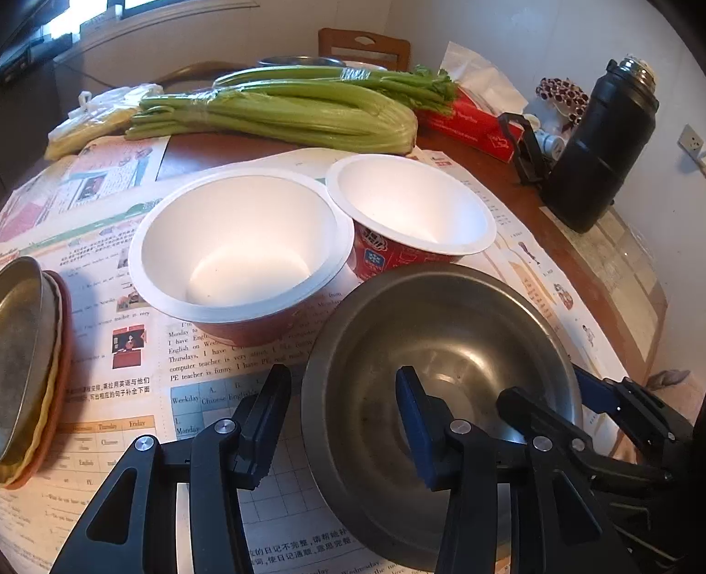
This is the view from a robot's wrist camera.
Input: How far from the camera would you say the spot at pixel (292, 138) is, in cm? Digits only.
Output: 27.7
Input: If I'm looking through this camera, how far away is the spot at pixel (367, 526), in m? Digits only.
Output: 0.067
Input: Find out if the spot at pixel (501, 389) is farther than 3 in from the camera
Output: Yes
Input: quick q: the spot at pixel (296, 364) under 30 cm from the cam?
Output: Yes
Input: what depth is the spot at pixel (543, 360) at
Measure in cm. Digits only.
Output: 12.8
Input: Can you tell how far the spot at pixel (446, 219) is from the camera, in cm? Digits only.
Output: 19.8
